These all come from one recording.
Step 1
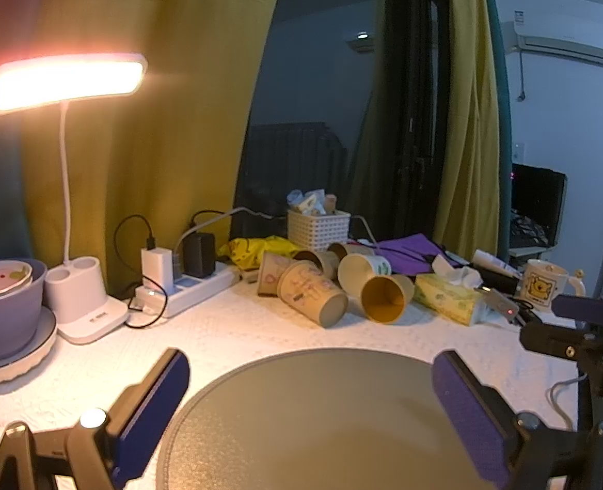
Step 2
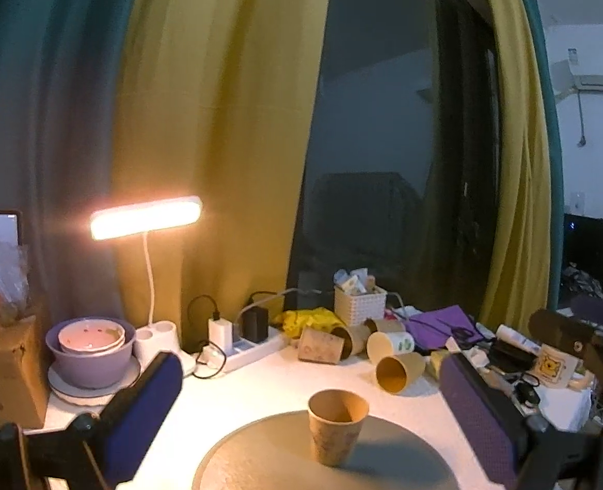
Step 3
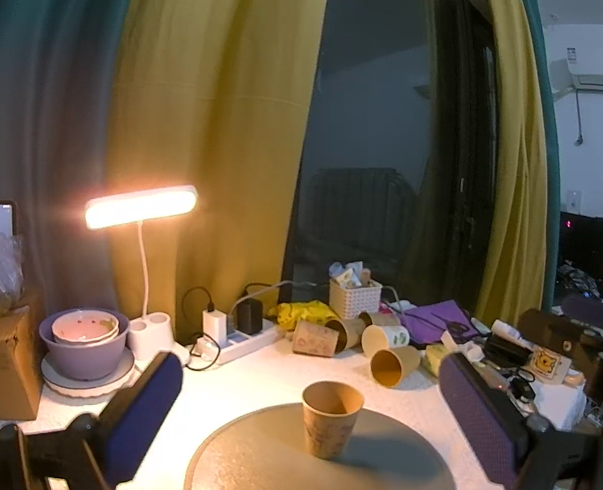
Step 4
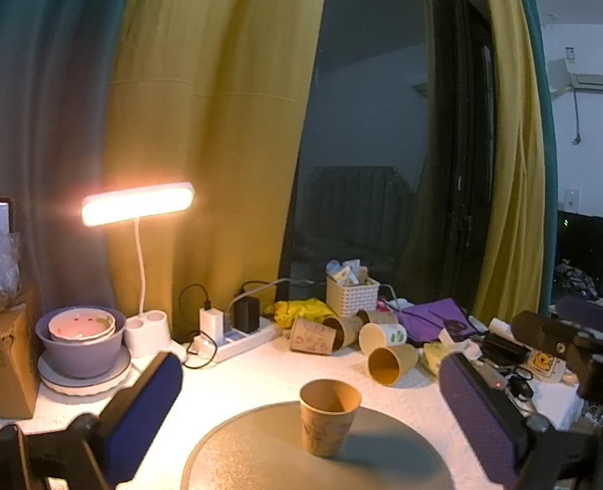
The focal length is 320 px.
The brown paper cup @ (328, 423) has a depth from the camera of 31cm.
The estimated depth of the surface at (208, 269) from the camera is 61cm.
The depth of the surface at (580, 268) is 125cm.
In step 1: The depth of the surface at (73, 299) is 32cm.
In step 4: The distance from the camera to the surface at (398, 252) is 129cm.
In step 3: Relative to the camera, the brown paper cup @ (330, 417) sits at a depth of 30cm.
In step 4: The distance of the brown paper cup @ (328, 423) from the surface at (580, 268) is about 179cm.
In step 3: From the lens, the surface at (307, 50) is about 54cm away.
